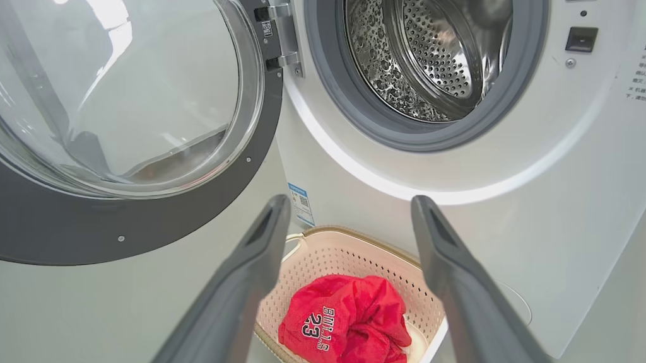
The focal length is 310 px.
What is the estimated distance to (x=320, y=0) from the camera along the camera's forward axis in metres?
0.44

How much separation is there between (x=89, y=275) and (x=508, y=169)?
924 mm

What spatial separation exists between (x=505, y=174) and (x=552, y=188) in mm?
54

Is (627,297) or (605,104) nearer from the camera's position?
(605,104)

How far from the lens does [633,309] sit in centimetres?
46.1

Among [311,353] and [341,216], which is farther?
[341,216]

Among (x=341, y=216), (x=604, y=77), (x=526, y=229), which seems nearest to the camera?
(x=604, y=77)

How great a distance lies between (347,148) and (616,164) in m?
0.35

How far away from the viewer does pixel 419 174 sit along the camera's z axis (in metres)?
0.45

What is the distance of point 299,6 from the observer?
462 millimetres

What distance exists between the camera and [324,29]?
18.24 inches

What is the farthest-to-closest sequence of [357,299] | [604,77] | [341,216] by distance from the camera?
[341,216] → [357,299] → [604,77]

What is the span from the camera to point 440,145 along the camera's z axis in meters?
0.40

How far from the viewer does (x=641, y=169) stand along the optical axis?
25.6 centimetres

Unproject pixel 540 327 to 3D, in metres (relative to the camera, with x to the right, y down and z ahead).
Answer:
(0.310, 0.208, 0.410)

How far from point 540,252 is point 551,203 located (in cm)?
7.3

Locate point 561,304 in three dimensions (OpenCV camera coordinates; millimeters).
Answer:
(307, 158, 371)

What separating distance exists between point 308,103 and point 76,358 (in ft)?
2.07

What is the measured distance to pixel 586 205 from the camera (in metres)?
0.30

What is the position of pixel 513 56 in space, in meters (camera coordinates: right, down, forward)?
(0.187, -0.124, 0.302)

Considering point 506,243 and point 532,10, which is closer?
point 532,10

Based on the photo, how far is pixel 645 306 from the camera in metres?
0.46

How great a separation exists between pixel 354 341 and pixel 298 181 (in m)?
0.33
